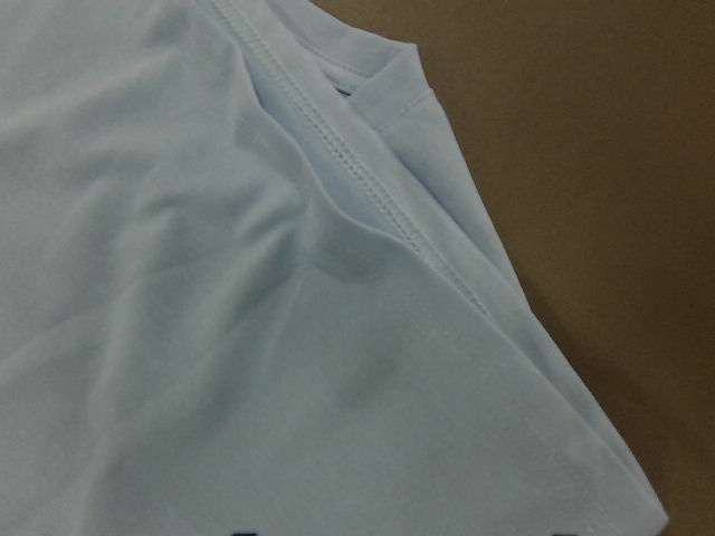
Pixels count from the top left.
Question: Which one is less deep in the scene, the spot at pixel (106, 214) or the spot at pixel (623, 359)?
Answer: Looks like the spot at pixel (623, 359).

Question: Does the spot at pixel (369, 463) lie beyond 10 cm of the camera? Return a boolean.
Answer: True

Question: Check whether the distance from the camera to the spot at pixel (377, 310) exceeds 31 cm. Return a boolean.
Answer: False

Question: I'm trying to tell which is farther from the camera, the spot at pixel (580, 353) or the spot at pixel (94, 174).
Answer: The spot at pixel (94, 174).

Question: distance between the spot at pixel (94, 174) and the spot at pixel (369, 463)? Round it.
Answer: Roughly 15 cm.

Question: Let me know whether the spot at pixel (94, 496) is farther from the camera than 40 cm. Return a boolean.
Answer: False

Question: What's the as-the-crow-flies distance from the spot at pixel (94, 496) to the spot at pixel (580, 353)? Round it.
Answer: I'd say 18 cm.

